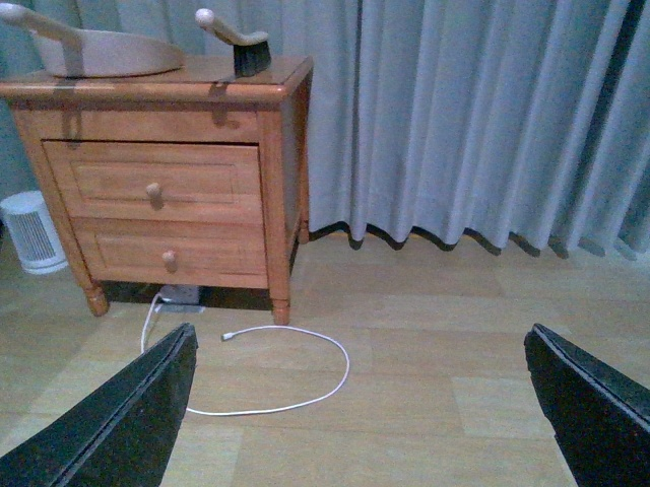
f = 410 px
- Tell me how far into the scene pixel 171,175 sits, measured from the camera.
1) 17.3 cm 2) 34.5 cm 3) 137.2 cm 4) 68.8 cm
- 4
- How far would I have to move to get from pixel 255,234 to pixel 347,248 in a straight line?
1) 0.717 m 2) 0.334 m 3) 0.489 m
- 3
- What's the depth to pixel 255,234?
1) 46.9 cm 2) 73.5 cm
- 2
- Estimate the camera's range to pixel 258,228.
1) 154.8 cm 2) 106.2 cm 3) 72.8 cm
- 3
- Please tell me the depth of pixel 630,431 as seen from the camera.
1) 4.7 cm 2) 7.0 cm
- 2
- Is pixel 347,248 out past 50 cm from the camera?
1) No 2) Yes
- 2
